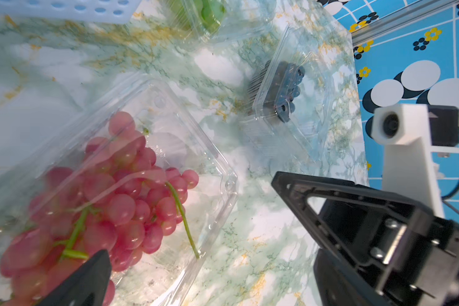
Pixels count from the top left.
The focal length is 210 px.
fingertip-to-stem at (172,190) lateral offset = 3.2 centimetres left
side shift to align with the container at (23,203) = 13.4 centimetres left
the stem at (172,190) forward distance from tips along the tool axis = 8.4 centimetres
